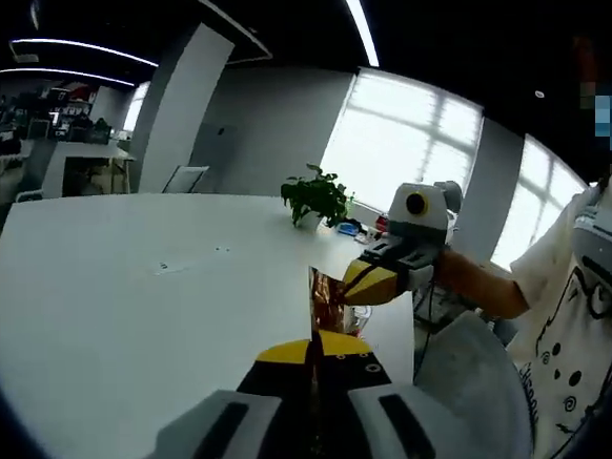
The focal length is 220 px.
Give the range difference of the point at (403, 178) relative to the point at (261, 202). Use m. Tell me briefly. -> Looks like 0.81 m.
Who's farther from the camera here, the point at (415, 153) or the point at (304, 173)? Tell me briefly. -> The point at (304, 173), by depth.
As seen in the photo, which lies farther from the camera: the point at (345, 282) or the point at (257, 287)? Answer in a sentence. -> The farther one is the point at (257, 287).
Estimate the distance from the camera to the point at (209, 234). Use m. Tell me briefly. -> 0.71 m.
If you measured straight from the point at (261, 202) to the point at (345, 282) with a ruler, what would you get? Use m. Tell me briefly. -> About 1.40 m apart.
